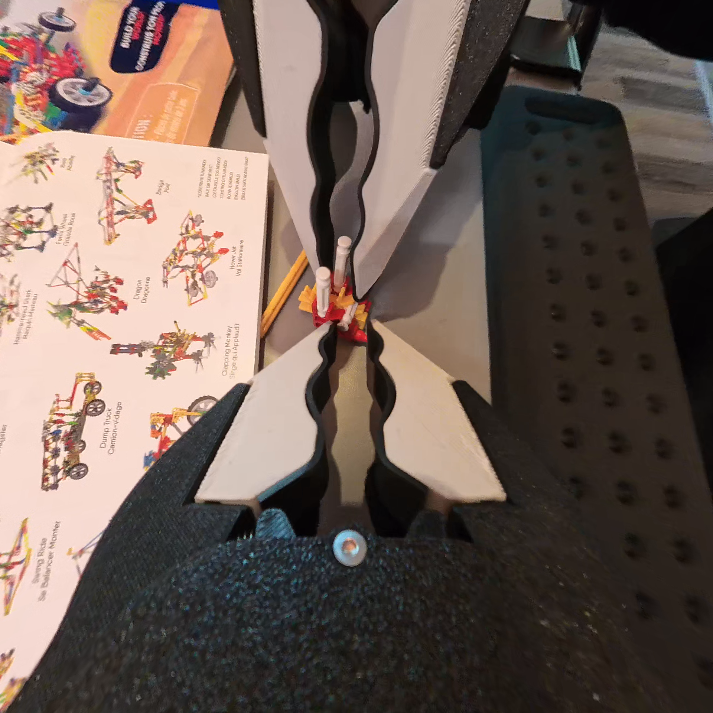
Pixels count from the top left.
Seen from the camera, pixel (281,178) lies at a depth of 0.121 m.
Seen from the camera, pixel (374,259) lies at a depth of 0.127 m.
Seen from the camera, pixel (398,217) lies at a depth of 0.112 m.
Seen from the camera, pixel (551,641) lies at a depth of 0.041 m.
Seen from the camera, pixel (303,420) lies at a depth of 0.081 m.
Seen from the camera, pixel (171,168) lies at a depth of 0.165 m.
